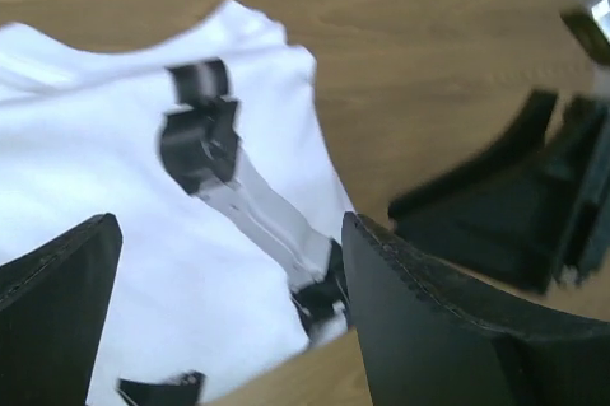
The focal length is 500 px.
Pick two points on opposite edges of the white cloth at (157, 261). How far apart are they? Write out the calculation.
Real span ≈ 21.4 cm
Edge pixels: (82, 52), (207, 400)
Span in the image = √((207 - 82)² + (400 - 52)²) = 370 px
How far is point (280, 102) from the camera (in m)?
0.339
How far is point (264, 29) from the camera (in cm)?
35.2
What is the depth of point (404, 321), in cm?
6.9
